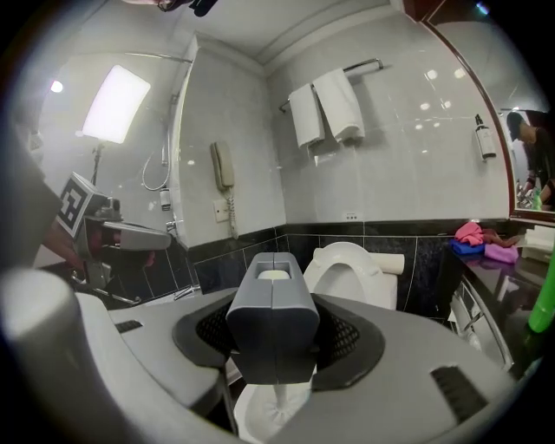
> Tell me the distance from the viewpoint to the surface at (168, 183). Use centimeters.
Measured from the camera, the surface at (168, 183) is 69.6 cm away.
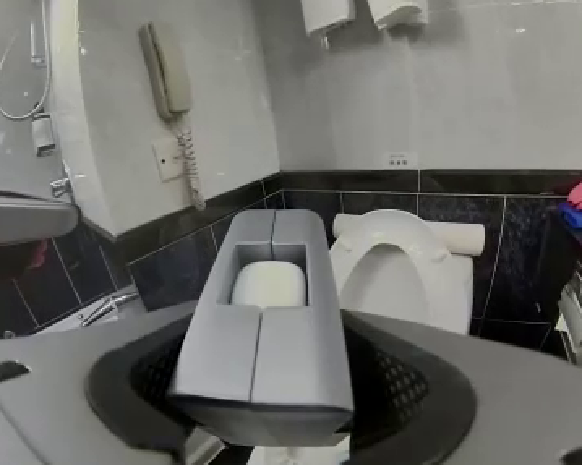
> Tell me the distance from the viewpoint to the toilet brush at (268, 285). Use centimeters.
Measured from the camera, the toilet brush at (268, 285) is 8.6 cm away.
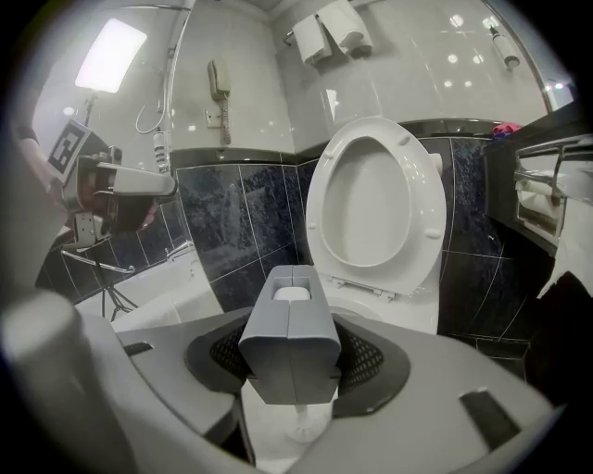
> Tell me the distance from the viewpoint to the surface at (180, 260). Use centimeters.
Measured from the camera, the surface at (180, 260) is 67.0 cm away.
